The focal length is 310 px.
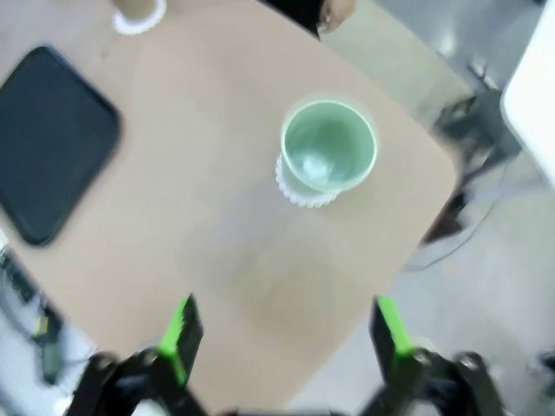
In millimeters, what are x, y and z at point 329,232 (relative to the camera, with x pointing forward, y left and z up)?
(421, -69, -21)

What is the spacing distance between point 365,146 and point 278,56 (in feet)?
0.79

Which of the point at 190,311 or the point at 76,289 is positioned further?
the point at 76,289

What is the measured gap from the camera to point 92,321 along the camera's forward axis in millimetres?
399

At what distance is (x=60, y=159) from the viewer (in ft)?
1.33

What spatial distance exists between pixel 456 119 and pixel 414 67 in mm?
460

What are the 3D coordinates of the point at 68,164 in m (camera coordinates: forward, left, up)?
(0.405, 0.327, 0.082)

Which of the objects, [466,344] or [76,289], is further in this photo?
[466,344]

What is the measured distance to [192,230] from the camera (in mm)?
413

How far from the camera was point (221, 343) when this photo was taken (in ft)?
1.34

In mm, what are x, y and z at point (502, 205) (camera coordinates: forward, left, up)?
(1264, -1098, 56)

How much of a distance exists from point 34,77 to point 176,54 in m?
0.29

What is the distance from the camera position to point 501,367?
1.22 m

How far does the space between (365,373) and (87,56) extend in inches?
55.06

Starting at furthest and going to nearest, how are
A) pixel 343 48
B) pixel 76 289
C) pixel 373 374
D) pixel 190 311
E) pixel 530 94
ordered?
pixel 343 48
pixel 373 374
pixel 530 94
pixel 76 289
pixel 190 311

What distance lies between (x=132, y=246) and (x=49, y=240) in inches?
5.82

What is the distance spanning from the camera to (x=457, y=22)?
4.437 feet

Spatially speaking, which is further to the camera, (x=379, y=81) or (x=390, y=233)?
(x=379, y=81)

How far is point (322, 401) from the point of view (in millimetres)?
1169

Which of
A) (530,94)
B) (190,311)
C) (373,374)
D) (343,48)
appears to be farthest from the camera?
(343,48)

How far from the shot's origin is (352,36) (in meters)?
1.35

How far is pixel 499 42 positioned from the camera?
4.129 ft

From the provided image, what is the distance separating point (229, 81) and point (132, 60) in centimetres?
17.0
